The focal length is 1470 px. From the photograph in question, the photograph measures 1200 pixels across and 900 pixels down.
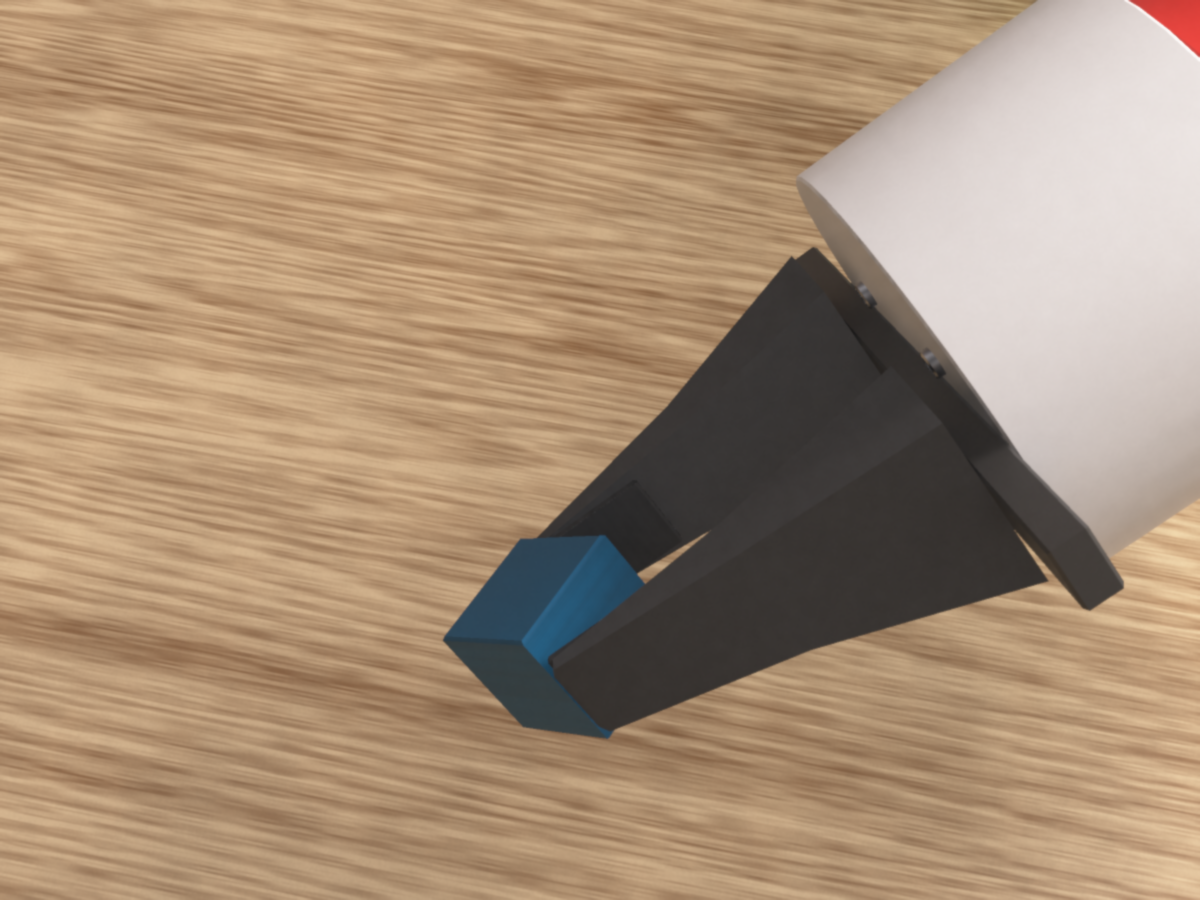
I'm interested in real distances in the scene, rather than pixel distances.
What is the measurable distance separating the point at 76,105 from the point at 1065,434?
0.468 metres

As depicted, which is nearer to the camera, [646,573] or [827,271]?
[827,271]

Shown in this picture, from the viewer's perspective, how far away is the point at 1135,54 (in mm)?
201

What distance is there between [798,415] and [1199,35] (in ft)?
0.290

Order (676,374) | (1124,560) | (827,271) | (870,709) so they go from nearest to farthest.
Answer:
(827,271), (870,709), (1124,560), (676,374)

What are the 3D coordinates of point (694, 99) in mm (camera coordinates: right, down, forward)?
(37, -137, 577)

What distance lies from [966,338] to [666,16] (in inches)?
17.07

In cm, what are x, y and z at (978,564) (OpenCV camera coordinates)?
(5.3, 1.6, 20.7)

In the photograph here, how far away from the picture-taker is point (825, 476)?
0.209 m

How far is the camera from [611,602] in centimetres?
24.0

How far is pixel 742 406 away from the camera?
0.840 feet

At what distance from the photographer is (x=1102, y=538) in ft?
0.703

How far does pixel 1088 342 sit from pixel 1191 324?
0.045 ft

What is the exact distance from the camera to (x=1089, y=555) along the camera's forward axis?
0.589ft

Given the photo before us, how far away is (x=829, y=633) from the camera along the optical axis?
0.715 feet

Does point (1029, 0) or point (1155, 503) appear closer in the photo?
point (1155, 503)

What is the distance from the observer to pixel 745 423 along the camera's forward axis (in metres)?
0.257
